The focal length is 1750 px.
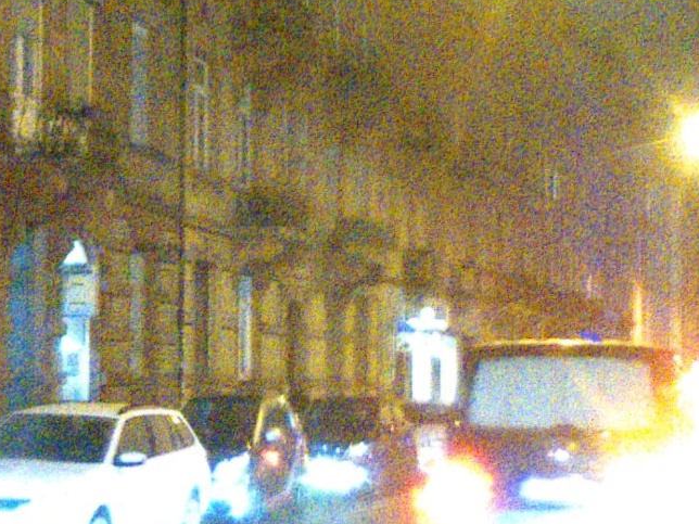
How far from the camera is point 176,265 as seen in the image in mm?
31043

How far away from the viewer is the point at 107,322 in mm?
27749

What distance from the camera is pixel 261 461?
2089 centimetres

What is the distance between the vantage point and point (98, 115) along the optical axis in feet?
84.5

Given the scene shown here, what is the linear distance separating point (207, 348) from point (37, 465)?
55.7 feet

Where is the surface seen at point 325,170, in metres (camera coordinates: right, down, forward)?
(-0.57, -1.98, 40.52)

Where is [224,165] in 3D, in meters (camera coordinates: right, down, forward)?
(-2.41, -1.75, 33.66)

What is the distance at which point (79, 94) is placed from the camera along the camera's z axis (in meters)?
27.4

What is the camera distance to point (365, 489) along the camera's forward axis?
26004 mm

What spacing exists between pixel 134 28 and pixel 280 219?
6.02 metres

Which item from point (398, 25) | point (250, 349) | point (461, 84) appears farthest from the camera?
point (461, 84)

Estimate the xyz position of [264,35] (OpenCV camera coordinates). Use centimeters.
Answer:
(-166, -418, 3431)

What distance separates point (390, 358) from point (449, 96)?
10.9m

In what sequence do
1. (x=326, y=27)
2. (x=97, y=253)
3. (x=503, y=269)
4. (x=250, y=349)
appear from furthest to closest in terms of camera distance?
(x=503, y=269) > (x=326, y=27) > (x=250, y=349) > (x=97, y=253)

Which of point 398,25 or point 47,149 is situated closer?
point 47,149

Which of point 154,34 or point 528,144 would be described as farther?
point 528,144

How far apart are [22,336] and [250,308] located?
10469 millimetres

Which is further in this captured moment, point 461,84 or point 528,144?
point 528,144

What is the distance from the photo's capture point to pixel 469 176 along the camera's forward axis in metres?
53.8

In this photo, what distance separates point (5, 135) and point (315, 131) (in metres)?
15.9

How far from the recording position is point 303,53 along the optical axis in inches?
1420

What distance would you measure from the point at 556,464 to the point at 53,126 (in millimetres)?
15114

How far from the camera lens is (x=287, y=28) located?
3419cm
